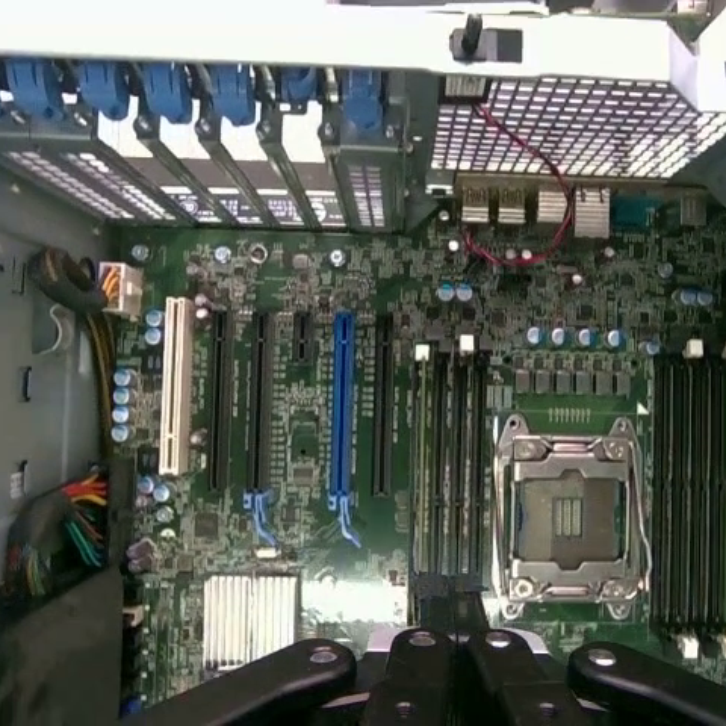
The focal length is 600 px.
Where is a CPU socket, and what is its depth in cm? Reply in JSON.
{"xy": [567, 502], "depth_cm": 30.2}
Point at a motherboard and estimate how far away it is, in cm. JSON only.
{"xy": [356, 416], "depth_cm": 30.3}
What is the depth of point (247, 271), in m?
0.304
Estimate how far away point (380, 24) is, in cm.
15.7
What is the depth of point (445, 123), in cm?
22.3
